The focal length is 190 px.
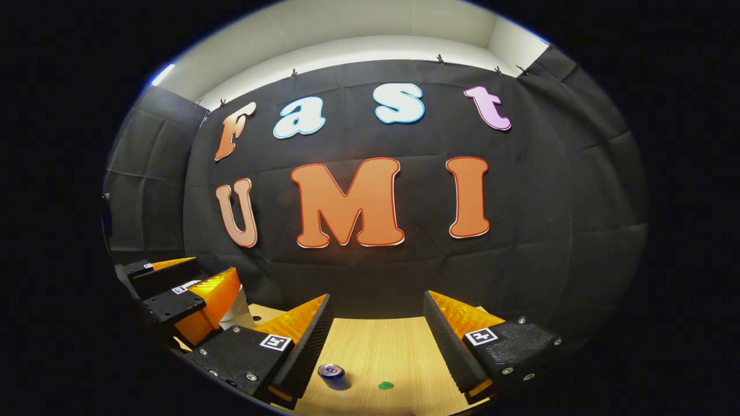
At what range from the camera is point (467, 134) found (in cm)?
54.3

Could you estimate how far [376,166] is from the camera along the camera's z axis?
1.871 feet

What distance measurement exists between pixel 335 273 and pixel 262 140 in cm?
68.4

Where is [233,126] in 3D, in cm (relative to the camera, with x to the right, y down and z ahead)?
(-71.2, -50.7, 64.7)

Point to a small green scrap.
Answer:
(385,385)

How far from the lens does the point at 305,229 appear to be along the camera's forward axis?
60.7 cm

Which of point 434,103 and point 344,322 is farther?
point 344,322

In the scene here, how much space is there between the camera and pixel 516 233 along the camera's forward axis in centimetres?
53.3

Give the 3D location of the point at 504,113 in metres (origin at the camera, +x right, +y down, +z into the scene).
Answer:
(0.578, -0.487, 0.515)

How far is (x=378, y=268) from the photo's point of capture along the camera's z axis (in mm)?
595

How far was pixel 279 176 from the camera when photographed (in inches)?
24.33

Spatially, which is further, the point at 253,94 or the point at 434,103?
the point at 253,94

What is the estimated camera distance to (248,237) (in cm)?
63.0

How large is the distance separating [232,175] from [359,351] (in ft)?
3.037

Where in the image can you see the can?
(333, 375)

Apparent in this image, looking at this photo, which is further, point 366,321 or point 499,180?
point 366,321

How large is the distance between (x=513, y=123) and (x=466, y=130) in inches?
10.86

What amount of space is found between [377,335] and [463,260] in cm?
43.1

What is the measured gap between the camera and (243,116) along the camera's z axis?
638 mm
